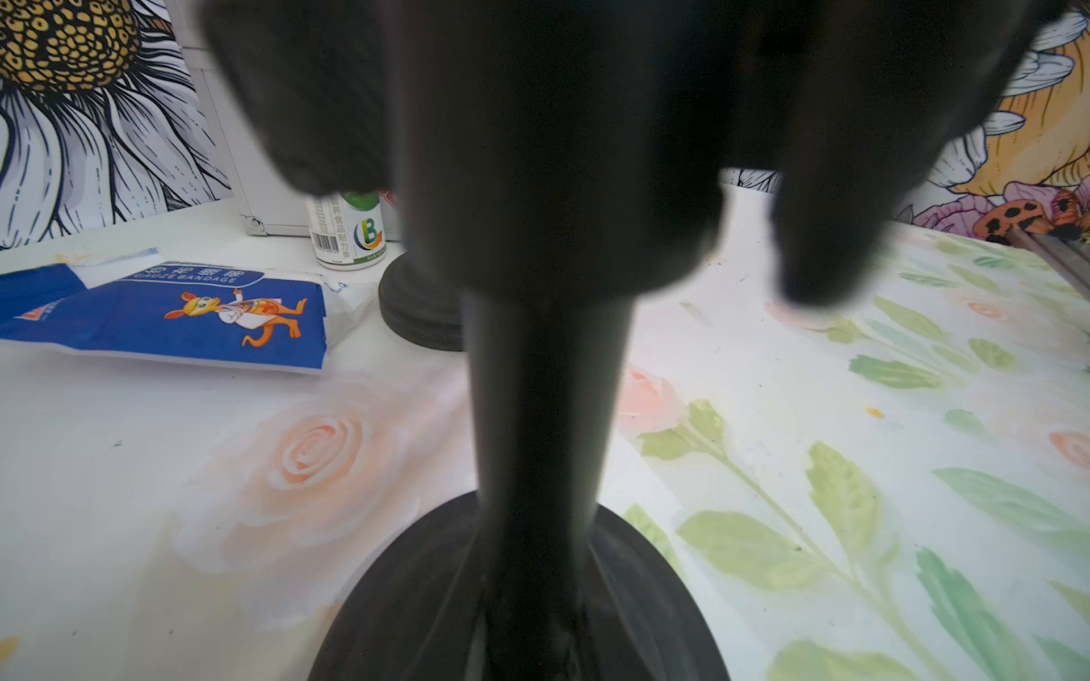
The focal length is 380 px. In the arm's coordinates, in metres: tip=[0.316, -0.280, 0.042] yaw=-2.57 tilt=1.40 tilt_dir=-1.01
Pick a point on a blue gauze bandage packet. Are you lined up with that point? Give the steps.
Blue gauze bandage packet: at (176, 312)
Spot straight below the gripper: (522, 621)
Offset right in the picture ≈ -0.167 m
Offset up in the picture ≈ 0.103 m
Picture right, in the arm's axes = (cos(yaw), sin(yaw)) = (cos(-2.57), sin(-2.57)) = (-0.841, -0.541)
Picture up, in the arm's axes = (-sin(yaw), cos(yaw)) = (0.541, -0.841)
Move = offset right × picture right + offset up × picture up = -0.167 × (-0.841, -0.541) + 0.103 × (0.541, -0.841) = (0.196, 0.004) m
New position = tip + move = (0.316, -0.280) + (0.196, 0.004) = (0.512, -0.276) m
Length of the move = √(0.196² + 0.004²) = 0.196 m
Lined up (within 0.02 m)? 0.196 ≥ 0.02, so no
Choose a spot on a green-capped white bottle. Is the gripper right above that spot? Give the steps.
Green-capped white bottle: at (348, 234)
Spot straight below the gripper: (522, 621)
Offset right in the picture ≈ -0.129 m
Offset up in the picture ≈ 0.209 m
Picture right, in the arm's axes = (cos(yaw), sin(yaw)) = (cos(-2.57), sin(-2.57)) = (-0.841, -0.541)
Picture up, in the arm's axes = (-sin(yaw), cos(yaw)) = (0.541, -0.841)
Move = offset right × picture right + offset up × picture up = -0.129 × (-0.841, -0.541) + 0.209 × (0.541, -0.841) = (0.222, -0.106) m
New position = tip + move = (0.316, -0.280) + (0.222, -0.106) = (0.538, -0.386) m
Length of the move = √(0.222² + (-0.106)²) = 0.246 m
Lined up (within 0.02 m)? 0.246 ≥ 0.02, so no
